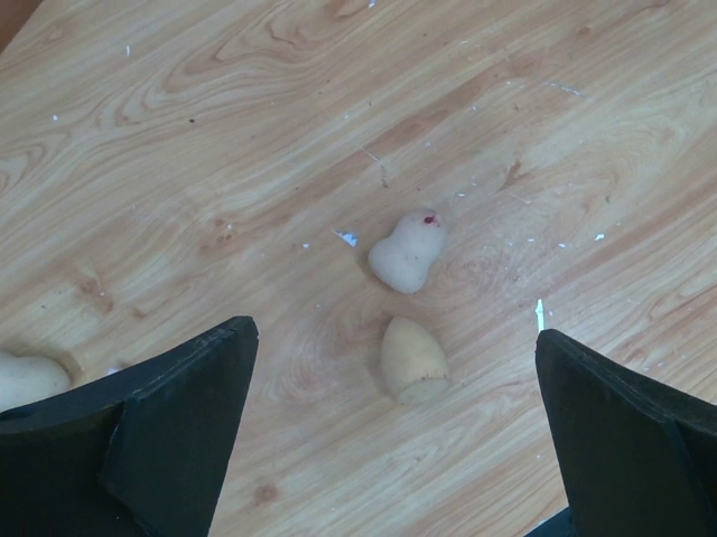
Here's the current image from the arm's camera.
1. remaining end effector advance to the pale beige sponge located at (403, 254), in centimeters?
10.8 cm
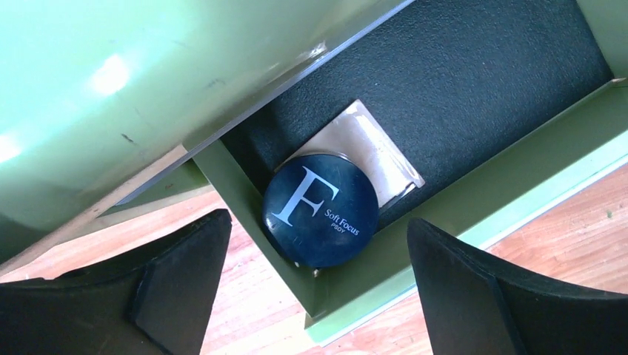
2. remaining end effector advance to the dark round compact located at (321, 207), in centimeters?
1.8 cm
